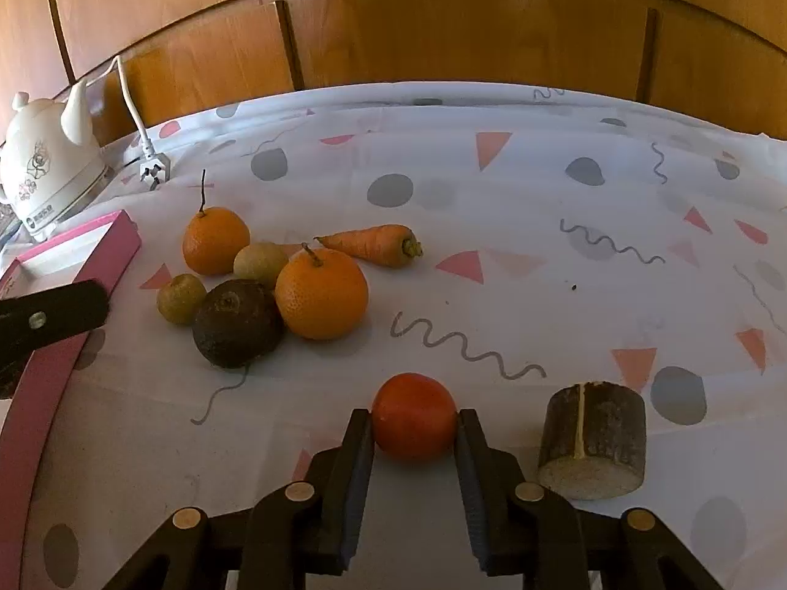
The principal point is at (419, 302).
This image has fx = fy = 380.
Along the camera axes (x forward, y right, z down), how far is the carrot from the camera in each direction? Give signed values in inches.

(7.1, -0.7, -1.4)

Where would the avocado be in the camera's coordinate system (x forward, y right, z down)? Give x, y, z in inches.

(5.6, -2.8, 0.1)

